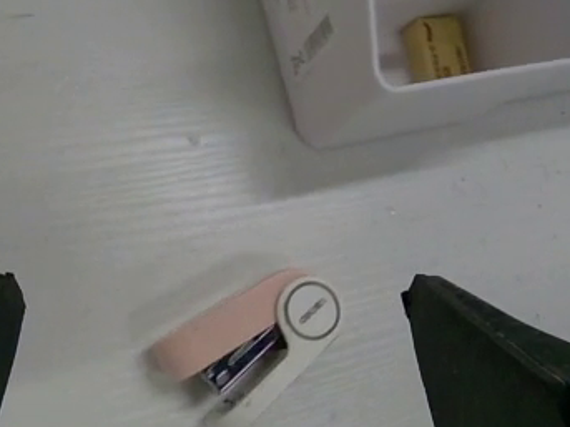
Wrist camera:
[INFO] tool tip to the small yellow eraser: 0.184 metres
